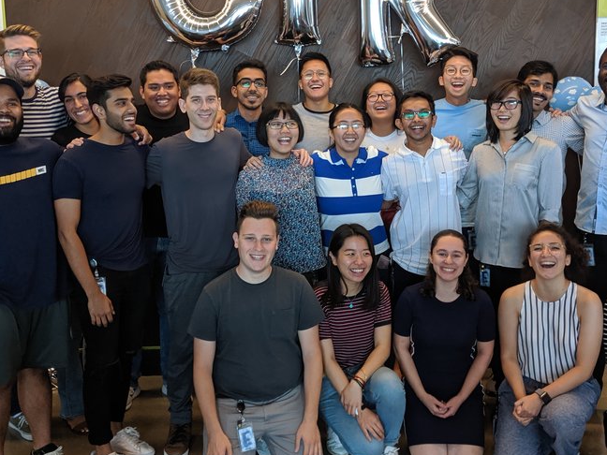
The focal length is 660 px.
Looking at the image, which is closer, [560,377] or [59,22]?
[560,377]

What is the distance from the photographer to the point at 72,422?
340 cm

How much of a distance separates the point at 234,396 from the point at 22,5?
106 inches

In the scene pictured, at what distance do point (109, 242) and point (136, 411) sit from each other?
120 cm

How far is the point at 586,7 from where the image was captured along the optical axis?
3.78 meters

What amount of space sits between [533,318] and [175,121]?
6.49 ft

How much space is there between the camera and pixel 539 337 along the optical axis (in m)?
2.83

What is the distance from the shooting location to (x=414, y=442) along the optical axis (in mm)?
2907

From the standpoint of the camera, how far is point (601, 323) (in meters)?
2.76

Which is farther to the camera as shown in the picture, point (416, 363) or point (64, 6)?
point (64, 6)

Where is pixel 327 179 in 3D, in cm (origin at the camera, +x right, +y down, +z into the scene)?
(11, -22, 301)

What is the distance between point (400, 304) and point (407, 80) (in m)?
1.59

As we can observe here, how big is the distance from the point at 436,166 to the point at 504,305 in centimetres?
70

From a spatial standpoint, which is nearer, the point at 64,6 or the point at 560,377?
the point at 560,377

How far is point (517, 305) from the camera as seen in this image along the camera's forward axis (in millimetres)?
2850

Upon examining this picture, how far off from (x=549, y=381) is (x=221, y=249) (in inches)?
60.5

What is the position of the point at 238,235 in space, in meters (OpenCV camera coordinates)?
(-0.26, 0.03, 2.67)

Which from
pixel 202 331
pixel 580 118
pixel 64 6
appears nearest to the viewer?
pixel 202 331

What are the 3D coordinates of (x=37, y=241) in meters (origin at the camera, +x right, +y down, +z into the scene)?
(-1.06, 0.05, 2.67)

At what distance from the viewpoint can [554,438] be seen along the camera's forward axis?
2.76 metres

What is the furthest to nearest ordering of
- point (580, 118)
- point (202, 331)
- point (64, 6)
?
point (64, 6) → point (580, 118) → point (202, 331)

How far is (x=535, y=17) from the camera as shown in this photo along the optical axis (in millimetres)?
3805

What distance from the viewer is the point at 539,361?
2.85 metres
